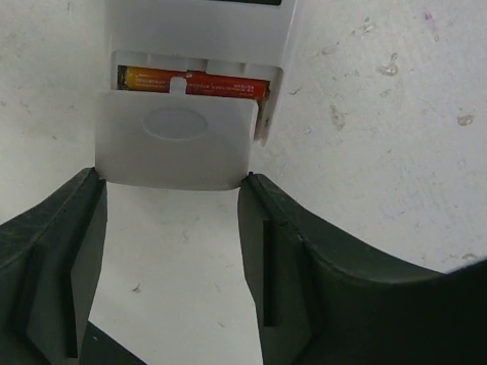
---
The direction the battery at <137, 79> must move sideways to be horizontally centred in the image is right.
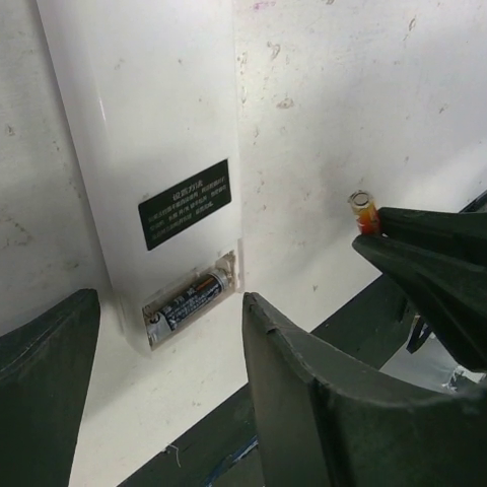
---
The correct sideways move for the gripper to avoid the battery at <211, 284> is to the left.
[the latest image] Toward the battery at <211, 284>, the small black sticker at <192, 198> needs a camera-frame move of 8 millimetres to the right, 30 millimetres down and 34 millimetres forward.
